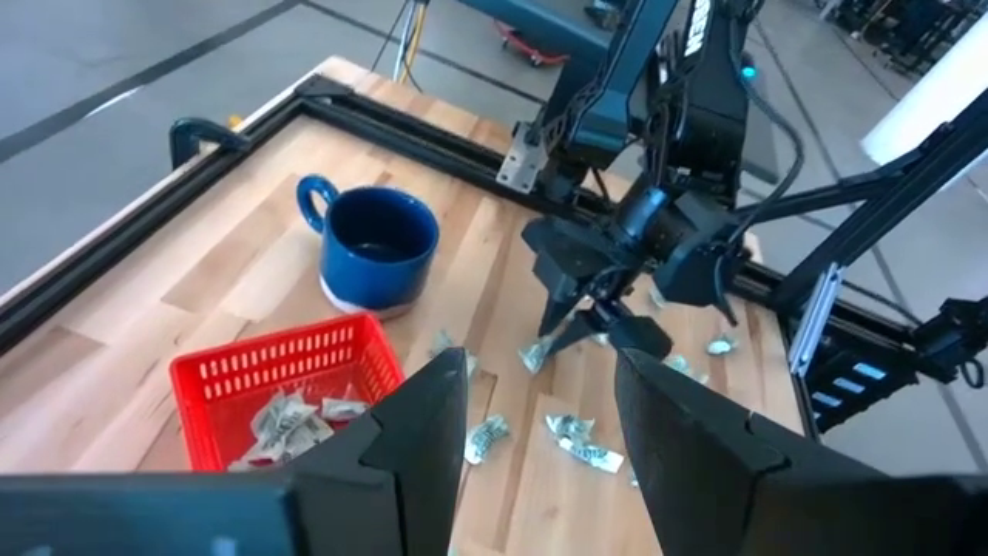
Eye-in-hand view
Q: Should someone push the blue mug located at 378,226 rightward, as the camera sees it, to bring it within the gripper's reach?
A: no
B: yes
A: B: yes
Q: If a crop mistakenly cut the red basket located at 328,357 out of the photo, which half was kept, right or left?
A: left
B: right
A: B: right
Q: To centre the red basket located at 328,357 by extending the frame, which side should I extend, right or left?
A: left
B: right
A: A: left
